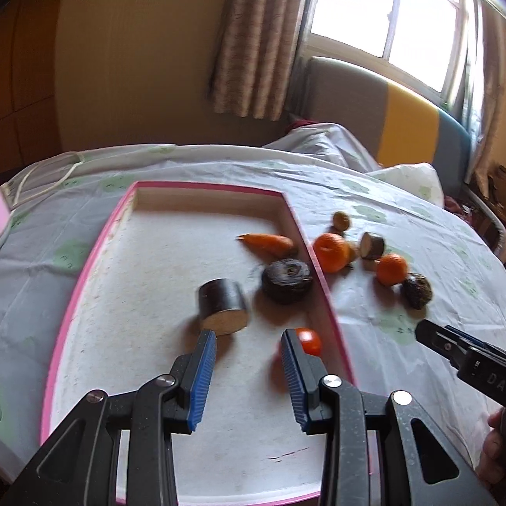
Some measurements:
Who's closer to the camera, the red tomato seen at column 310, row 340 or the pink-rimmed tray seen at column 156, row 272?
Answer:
The red tomato.
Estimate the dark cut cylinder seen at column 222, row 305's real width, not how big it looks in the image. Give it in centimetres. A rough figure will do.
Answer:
3 cm.
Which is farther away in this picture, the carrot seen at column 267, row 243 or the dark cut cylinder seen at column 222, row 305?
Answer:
The carrot.
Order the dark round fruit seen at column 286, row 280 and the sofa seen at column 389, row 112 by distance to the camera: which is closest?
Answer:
The dark round fruit.
